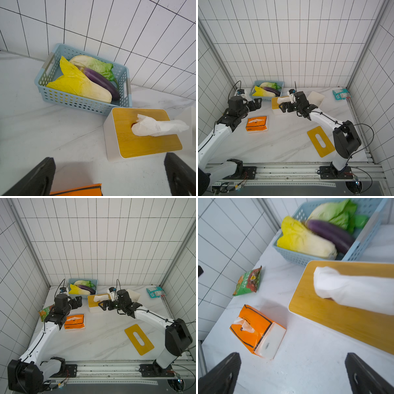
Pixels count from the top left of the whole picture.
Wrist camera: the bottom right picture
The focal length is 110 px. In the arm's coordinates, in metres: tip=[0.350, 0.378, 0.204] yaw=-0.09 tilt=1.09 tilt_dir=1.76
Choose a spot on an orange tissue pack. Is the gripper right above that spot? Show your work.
Orange tissue pack: pixel (250, 328)
Going straight down, the gripper lands at: (334, 365)
Offset right in the image ≈ -0.184 m
Offset up in the image ≈ 0.077 m
Image right, in the arm's axes = (cos(yaw), sin(yaw)) = (cos(-0.09), sin(-0.09)) = (0.996, -0.090)
Image up, in the arm's axes = (-sin(yaw), cos(yaw)) = (0.090, 0.996)
Move = offset right × image right + offset up × image up = -0.184 × (0.996, -0.090) + 0.077 × (0.090, 0.996) = (-0.176, 0.093) m
Goal = tip + move = (0.350, 0.378) + (-0.176, 0.093) = (0.174, 0.471) m
Distance to move = √((-0.176)² + 0.093²) = 0.199 m
Lined up (within 0.02 m)? 0.199 ≥ 0.02, so no
